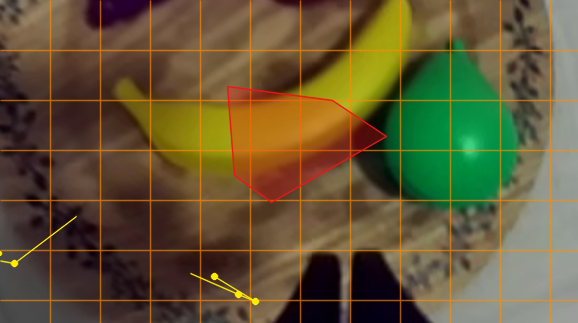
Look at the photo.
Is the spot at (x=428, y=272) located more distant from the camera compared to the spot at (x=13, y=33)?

yes

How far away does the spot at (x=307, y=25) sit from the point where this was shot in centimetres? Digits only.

32

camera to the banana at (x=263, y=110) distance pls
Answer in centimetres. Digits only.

28

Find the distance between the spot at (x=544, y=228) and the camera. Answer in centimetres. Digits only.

36

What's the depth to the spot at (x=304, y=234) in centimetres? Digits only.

32

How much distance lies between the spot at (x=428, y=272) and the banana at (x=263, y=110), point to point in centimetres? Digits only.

13

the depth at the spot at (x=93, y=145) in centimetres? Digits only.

30

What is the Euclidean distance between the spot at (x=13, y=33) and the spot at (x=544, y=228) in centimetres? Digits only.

33

